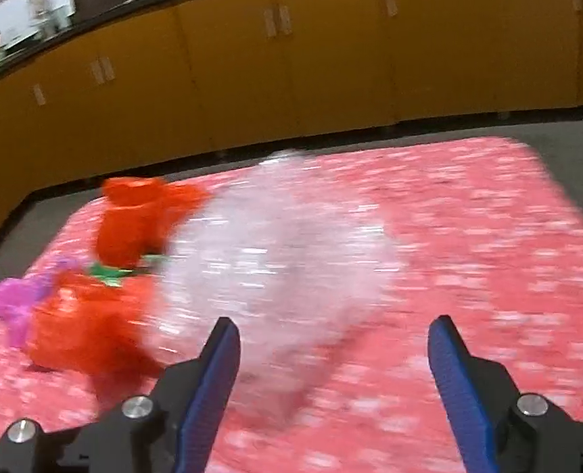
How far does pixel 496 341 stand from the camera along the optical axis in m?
0.21

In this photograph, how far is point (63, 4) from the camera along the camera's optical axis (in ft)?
5.97

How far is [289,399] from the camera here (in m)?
0.22

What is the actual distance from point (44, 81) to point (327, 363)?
6.296 ft

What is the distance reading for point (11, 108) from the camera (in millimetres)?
1647

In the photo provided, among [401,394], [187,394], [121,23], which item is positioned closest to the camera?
[187,394]

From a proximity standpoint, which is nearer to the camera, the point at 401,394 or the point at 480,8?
the point at 401,394

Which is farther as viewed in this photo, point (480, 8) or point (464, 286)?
point (480, 8)

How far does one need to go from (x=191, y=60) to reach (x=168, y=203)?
54.44 inches

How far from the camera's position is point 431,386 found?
201 millimetres

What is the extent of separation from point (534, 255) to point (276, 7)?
4.501 feet

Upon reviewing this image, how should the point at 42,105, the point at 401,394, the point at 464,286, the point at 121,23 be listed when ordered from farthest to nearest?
the point at 42,105 > the point at 121,23 > the point at 464,286 > the point at 401,394

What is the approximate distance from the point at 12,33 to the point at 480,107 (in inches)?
104.61

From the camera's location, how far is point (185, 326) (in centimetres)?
20.2

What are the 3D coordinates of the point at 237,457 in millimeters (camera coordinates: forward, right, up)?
(194, -31, -115)

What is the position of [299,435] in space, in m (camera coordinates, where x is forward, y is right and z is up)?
(0.197, 0.002, -0.103)

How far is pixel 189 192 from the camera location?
31.1 centimetres

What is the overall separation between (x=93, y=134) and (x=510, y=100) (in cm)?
178.7

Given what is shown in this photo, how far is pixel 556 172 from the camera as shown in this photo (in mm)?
1159

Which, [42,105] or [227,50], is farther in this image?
[42,105]

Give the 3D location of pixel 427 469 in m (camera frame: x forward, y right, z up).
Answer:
(0.165, 0.061, -0.110)

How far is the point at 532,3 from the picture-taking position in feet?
3.78

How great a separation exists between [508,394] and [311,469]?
0.443ft
